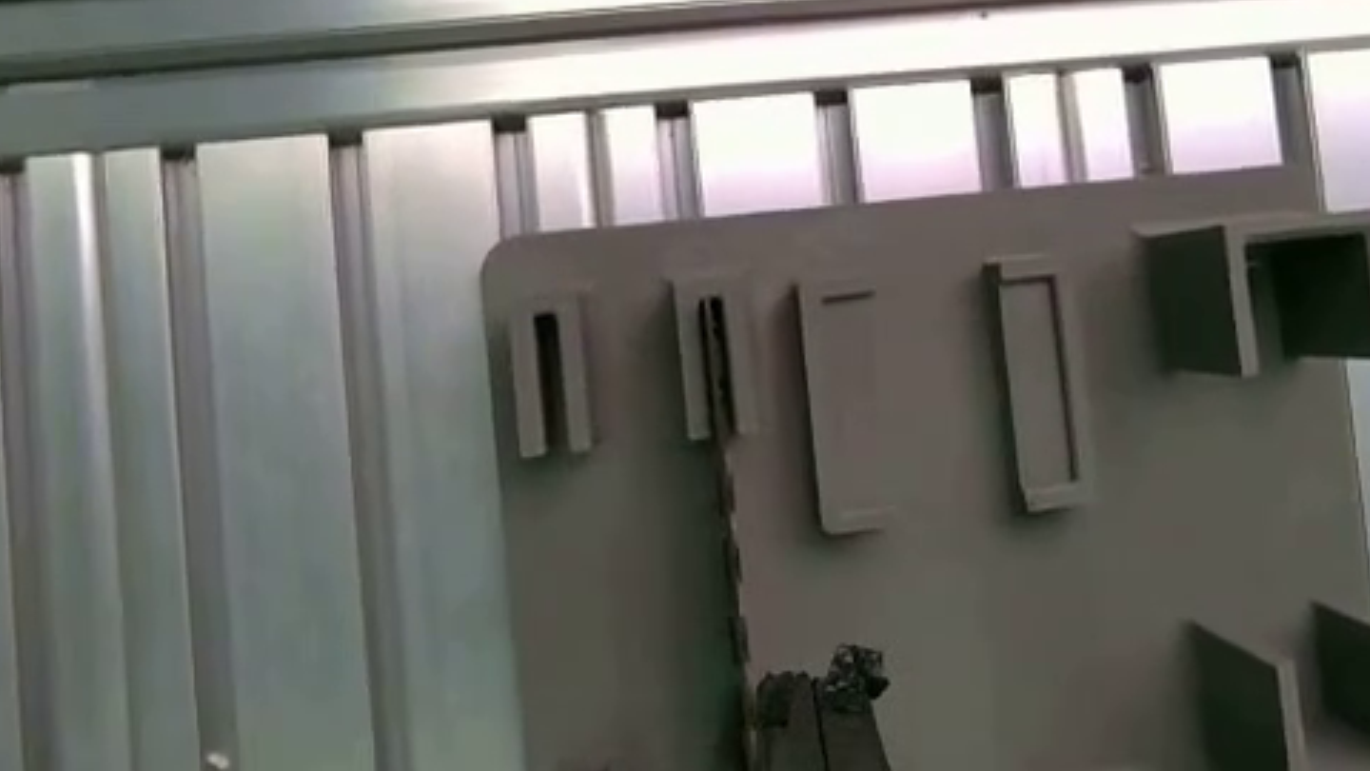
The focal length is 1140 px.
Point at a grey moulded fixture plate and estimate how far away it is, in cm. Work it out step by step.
Position in the image: (946, 455)
Endpoints: (514, 612), (1361, 534)
Apparent size = √((1361 - 514)² + (612 - 534)²) = 851 px
Real size ≈ 20.7 cm
Depth = focal length × real size / apparent size = 1140 × 20.7 / 851 = 27.7 cm
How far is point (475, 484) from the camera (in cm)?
26.9
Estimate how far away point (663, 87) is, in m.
0.278
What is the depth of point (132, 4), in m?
0.268
